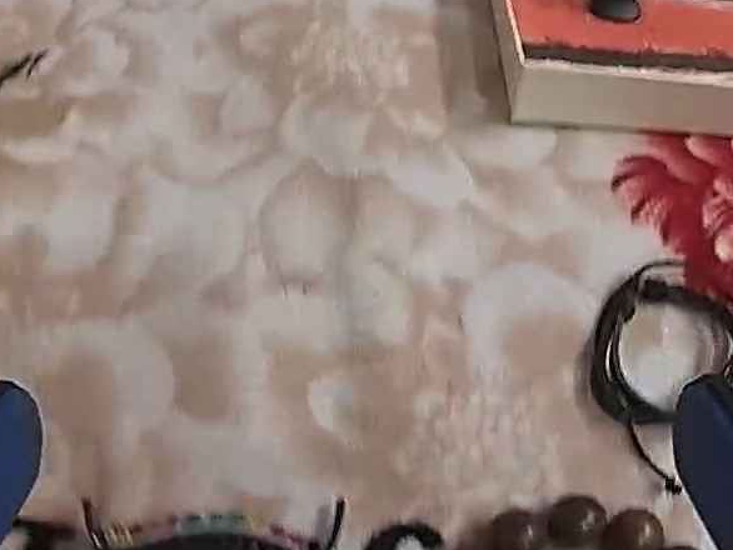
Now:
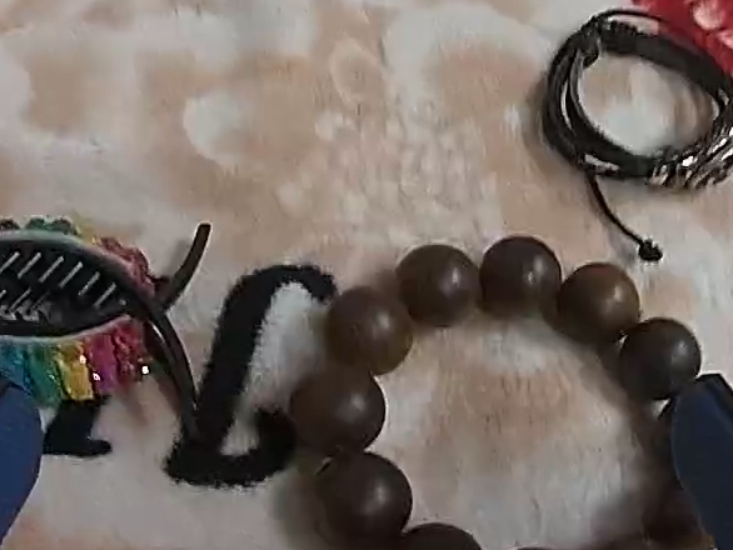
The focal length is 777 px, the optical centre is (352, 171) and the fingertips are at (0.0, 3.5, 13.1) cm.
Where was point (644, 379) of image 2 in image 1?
out of view
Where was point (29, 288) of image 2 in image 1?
out of view
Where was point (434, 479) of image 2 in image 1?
out of view
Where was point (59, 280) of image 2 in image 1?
out of view
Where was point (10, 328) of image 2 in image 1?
out of view
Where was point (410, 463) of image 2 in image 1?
out of view
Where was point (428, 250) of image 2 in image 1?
[510, 513]
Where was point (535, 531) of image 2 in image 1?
out of view
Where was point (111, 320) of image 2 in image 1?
out of view
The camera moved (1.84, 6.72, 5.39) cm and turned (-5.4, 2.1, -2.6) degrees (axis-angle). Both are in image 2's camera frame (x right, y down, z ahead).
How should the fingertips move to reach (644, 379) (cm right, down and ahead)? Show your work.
Same point in image 1: out of view, so can't triangulate
Depth by eye ~ 16.0 cm
Right of the camera ~ 6.5 cm
Down from the camera ~ 4.7 cm
Offset = (right, down, depth) - fingertips = (6.5, 4.7, 16.0) - (0.0, 3.5, 13.1) = (6.5, 1.2, 2.9) cm
Would closing now pinch that exact spot? no
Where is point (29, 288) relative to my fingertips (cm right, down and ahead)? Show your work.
Same point in image 1: out of view, so can't triangulate
Depth by eye ~ 15.0 cm
Right of the camera ~ -6.7 cm
Down from the camera ~ 2.4 cm
Offset = (right, down, depth) - fingertips = (-6.7, 2.4, 15.0) - (0.0, 3.5, 13.1) = (-6.7, -1.1, 1.9) cm
Would closing now pinch that exact spot? no
